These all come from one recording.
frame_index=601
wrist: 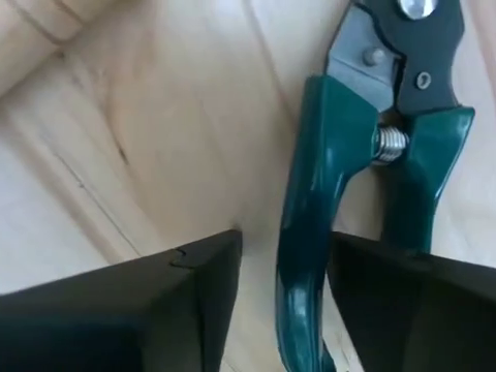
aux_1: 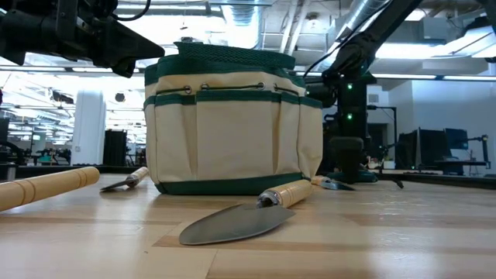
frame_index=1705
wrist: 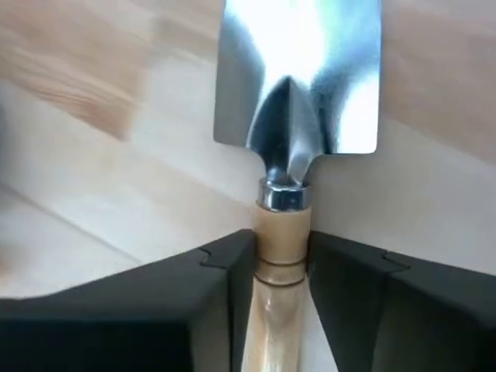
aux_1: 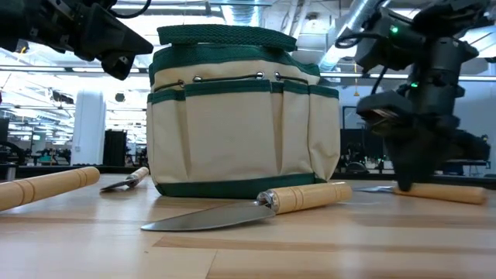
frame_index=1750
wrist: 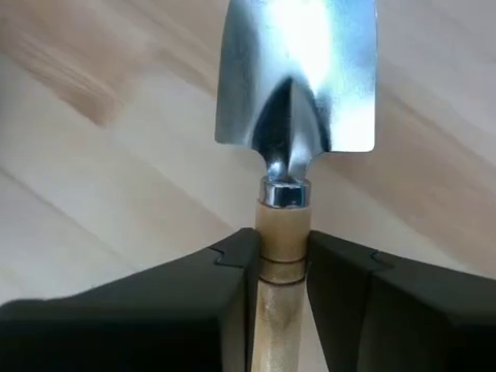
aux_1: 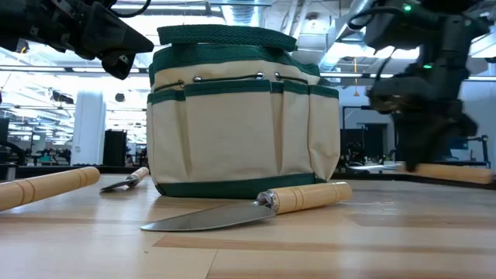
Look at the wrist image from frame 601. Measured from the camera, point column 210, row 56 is 0.078 m away.
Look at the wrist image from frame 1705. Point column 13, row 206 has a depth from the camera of 0.114 m.
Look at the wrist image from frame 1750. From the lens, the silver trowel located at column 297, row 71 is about 0.092 m away.
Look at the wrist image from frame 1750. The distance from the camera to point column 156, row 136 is 0.139 m.
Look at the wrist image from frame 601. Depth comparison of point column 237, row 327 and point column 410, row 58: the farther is point column 237, row 327.
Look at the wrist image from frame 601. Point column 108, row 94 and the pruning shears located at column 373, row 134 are 0.064 m apart.
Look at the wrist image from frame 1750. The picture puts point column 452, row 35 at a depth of 0.114 m.
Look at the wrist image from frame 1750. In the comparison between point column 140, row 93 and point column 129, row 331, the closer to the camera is point column 129, row 331.
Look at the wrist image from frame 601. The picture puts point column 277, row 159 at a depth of 0.089 m.
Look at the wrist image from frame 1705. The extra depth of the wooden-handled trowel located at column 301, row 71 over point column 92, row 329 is 0.046 m.
